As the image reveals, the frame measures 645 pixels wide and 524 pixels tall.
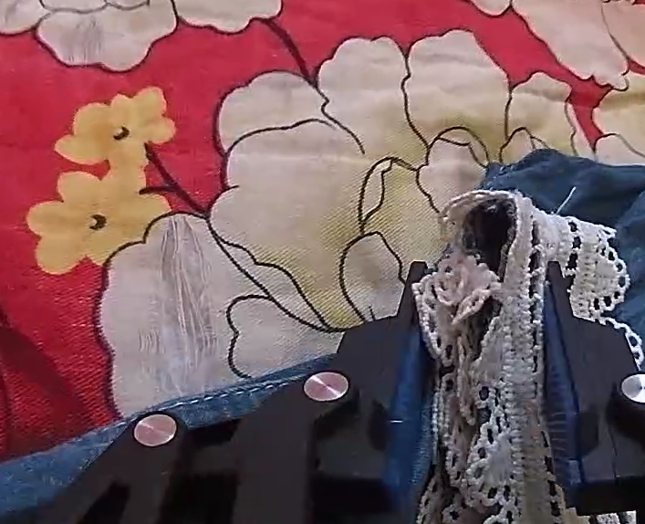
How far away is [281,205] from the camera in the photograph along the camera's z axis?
130 millimetres

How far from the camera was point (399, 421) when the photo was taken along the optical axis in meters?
0.08

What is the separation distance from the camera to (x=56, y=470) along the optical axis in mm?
90

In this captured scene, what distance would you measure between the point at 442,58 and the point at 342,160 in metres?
0.05

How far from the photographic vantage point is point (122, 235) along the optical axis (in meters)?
0.12

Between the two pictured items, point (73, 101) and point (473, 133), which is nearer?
point (73, 101)

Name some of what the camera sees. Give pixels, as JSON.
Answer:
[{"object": "white lace hem", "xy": [519, 387]}]

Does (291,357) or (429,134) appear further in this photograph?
(429,134)

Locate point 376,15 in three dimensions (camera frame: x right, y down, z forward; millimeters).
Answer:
(14, -74, 158)

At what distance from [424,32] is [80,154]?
109 millimetres

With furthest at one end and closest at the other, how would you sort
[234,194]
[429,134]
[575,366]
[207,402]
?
1. [429,134]
2. [234,194]
3. [207,402]
4. [575,366]

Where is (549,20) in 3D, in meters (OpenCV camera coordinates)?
(0.085, -0.092, 0.188)

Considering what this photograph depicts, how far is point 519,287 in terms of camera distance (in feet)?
0.34

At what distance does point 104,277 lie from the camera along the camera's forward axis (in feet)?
0.36

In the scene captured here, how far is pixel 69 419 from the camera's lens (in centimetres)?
9.9

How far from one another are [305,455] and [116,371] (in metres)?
0.05

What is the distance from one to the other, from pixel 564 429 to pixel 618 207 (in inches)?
4.04

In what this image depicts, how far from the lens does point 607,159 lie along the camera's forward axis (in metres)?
0.17
